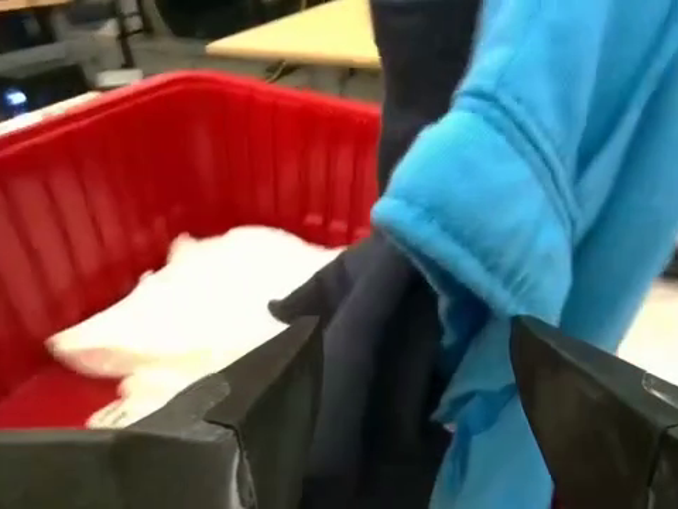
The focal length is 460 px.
Say which is more distant from the camera: the surface at (67, 262) or the surface at (314, 379).

The surface at (67, 262).

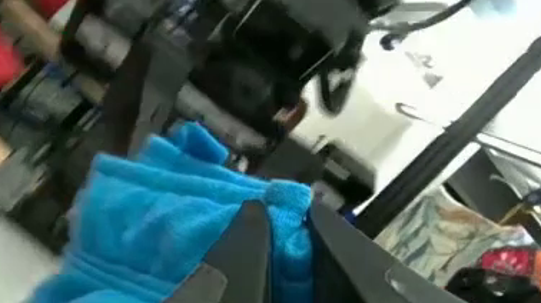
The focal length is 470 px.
Say which is more distant from the camera: the surface at (56, 12) or the surface at (324, 87).

The surface at (56, 12).

